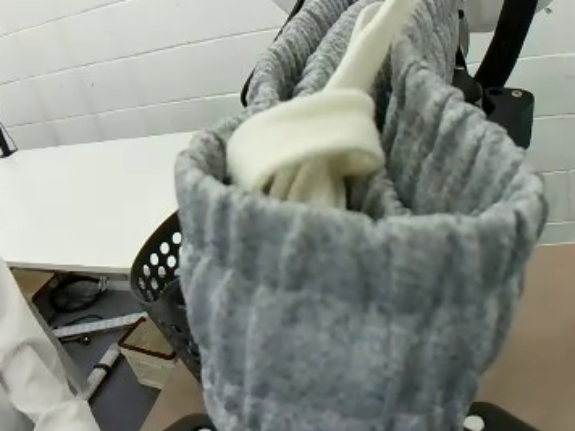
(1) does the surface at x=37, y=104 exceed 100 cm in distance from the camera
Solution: Yes
